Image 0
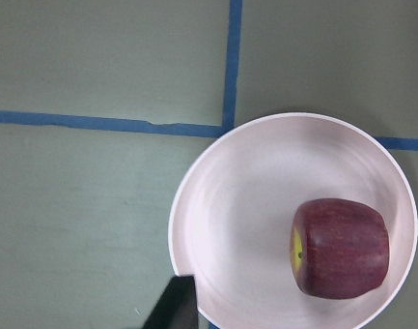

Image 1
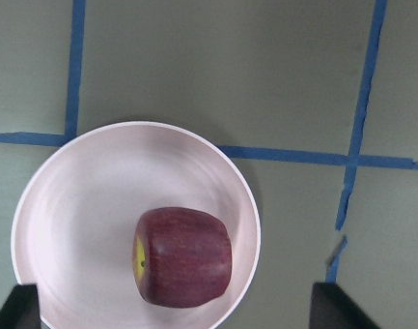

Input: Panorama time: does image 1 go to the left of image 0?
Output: no
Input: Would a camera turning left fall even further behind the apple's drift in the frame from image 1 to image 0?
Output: yes
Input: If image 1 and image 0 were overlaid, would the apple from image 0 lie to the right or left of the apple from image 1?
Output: right
